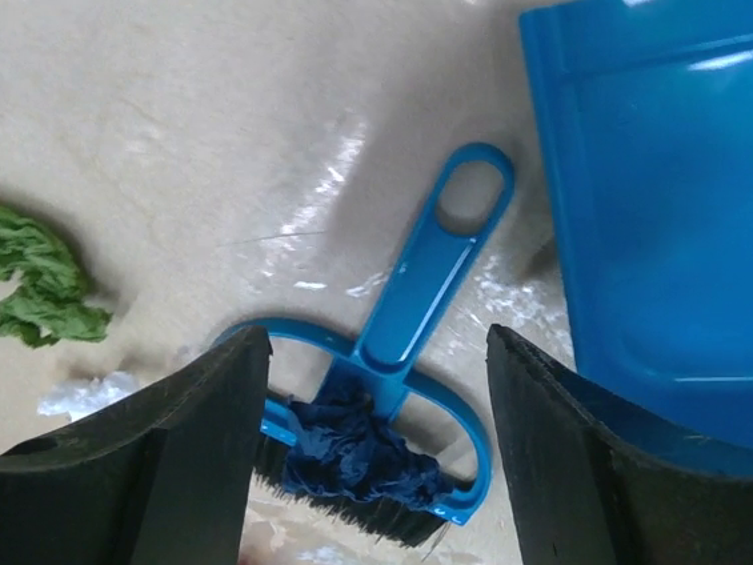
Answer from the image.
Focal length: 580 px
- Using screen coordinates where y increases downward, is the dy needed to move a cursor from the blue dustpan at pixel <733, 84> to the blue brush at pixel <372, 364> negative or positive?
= positive
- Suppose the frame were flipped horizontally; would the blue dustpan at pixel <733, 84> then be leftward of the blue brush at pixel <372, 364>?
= yes
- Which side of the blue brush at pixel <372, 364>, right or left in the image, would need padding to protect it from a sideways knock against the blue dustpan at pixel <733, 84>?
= right
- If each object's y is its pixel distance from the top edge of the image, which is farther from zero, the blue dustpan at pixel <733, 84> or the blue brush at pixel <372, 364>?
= the blue brush
